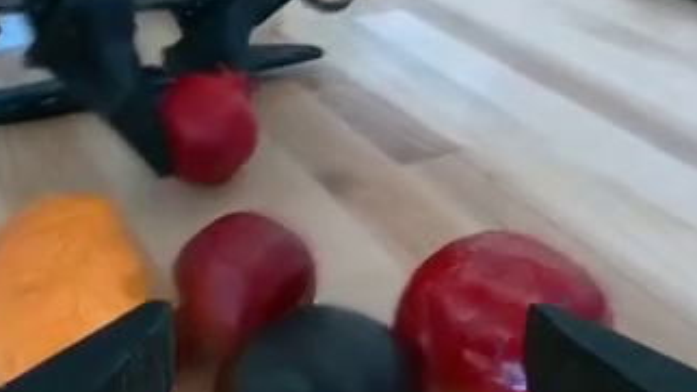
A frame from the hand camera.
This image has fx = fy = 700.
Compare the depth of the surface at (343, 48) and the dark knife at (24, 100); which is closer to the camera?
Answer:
The dark knife at (24, 100)
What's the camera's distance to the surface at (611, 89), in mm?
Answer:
436 mm
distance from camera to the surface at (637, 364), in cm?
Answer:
8.6 cm
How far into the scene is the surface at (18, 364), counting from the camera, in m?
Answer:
0.170 m
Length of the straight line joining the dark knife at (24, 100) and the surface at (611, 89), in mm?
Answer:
332 mm
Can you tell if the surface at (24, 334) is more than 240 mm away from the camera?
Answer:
No
